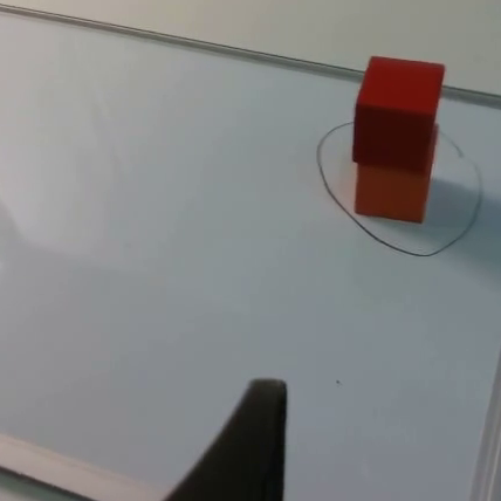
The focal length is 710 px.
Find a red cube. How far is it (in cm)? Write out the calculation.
Pixel: (400, 90)
Edges: (390, 167), (403, 61)
Size in the image = sqrt((403 - 390)^2 + (167 - 61)^2) = 107 px
Real size: about 6.6 cm
Distance = focal length * real size / size in the image = 710 * 6.6 / 107 = 43.8 cm
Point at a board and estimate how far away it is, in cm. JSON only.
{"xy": [150, 238], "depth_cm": 49.5}
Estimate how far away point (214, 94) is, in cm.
60.1
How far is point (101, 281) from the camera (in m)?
0.472
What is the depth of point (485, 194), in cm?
51.6
